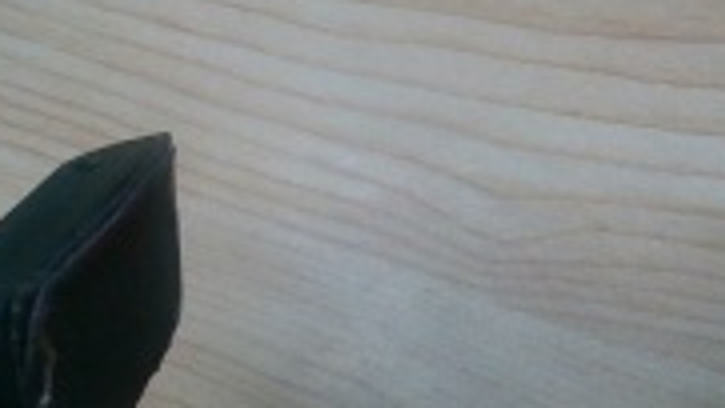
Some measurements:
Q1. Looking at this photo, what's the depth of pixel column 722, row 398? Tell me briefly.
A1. The depth is 11.6 cm.

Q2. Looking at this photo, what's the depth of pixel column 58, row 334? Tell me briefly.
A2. The depth is 7.1 cm.

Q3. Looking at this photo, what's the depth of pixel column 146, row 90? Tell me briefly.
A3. The depth is 17.3 cm.

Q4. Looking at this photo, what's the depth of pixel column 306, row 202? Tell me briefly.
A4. The depth is 14.9 cm.

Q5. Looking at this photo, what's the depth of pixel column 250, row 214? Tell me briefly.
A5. The depth is 15.0 cm.

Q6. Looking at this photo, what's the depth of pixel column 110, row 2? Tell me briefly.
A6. The depth is 19.1 cm.

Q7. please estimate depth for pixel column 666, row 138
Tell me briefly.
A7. Looks like 14.2 cm.

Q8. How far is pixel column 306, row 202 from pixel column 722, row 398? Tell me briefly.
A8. approx 7.2 cm

